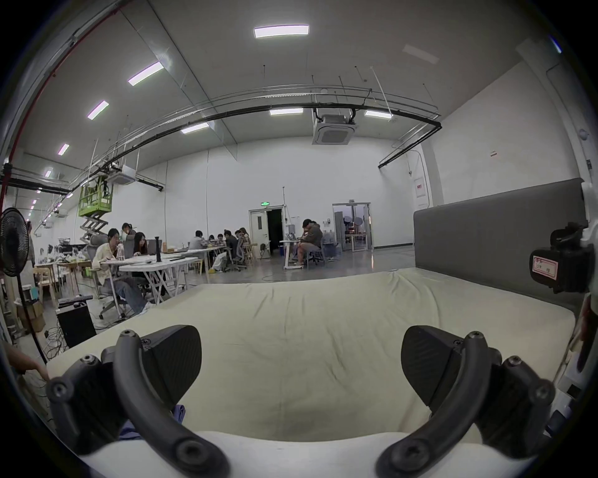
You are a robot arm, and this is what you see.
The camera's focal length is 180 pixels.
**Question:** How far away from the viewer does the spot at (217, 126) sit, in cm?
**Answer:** The camera is 489 cm from the spot at (217, 126).

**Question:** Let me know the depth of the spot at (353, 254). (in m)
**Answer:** I'd say 6.69 m.

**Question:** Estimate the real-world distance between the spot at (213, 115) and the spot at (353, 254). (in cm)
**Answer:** Best guess: 640 cm.

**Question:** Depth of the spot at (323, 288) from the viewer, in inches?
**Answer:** That's 46 in.

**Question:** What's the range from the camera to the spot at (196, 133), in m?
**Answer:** Estimated at 5.50 m.

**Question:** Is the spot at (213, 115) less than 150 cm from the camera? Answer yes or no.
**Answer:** No

